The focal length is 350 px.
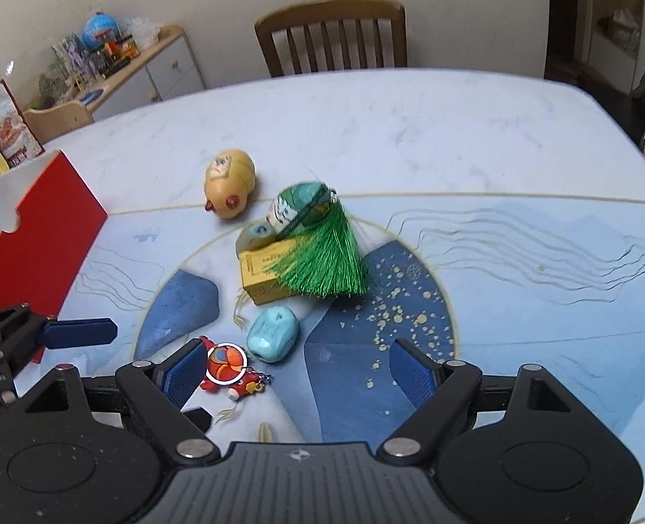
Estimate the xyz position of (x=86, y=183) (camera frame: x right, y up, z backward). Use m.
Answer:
(-0.362, 0.123, -0.448)

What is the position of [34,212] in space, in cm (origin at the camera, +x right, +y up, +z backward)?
(-28.4, 5.0, -26.1)

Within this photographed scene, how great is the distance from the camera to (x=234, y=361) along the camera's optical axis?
0.223 metres

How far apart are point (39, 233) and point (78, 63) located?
0.915 metres

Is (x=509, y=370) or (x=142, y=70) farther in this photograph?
(x=142, y=70)

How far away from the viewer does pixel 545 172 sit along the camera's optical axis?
301 millimetres

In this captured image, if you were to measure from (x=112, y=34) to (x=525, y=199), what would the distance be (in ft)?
4.093

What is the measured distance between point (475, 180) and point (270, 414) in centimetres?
26.9

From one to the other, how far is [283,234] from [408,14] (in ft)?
3.437

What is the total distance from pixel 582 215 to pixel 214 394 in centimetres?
34.6

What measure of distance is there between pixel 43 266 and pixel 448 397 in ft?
1.206

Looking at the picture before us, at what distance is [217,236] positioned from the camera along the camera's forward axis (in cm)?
31.7

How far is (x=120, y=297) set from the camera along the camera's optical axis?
0.290 metres

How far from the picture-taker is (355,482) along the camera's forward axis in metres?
0.048

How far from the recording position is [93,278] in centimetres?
31.4

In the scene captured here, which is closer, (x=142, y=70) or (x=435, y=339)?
(x=435, y=339)

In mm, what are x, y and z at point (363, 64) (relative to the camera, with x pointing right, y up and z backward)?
(135, 615, -976)

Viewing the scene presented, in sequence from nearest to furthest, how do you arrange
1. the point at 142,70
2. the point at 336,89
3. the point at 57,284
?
the point at 57,284, the point at 336,89, the point at 142,70

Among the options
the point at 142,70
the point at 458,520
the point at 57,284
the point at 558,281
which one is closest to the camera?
the point at 458,520

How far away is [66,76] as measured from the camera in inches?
28.58

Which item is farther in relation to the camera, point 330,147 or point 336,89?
point 336,89

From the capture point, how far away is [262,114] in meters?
0.450

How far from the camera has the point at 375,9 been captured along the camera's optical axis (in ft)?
2.613
